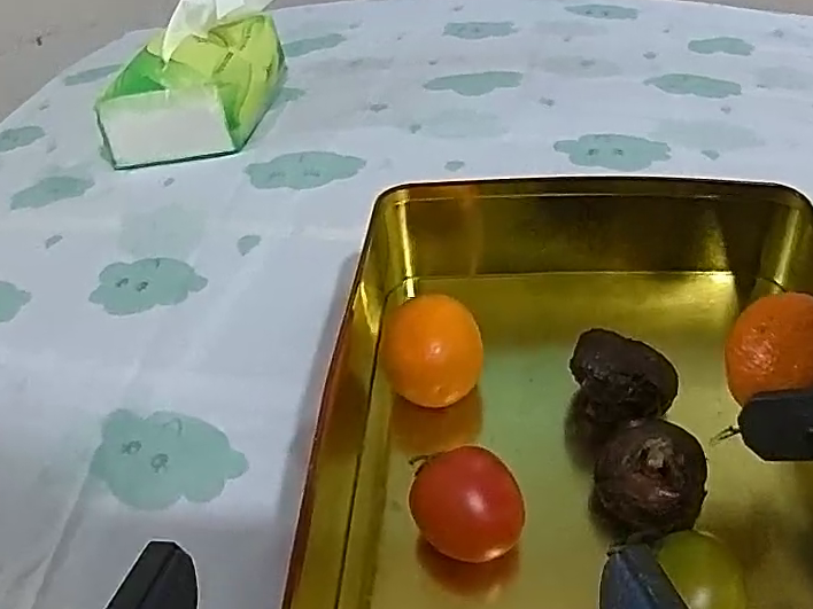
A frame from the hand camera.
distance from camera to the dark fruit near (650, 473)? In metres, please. That's 0.192 m.
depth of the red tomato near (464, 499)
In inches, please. The red tomato near (464, 499) sits about 7.6 in away.
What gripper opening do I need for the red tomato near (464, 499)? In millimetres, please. 30 mm
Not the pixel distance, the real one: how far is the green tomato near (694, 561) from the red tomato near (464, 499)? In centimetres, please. About 6.5 cm, straight-line.
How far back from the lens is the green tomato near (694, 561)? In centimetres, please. Estimated at 16.2 cm.
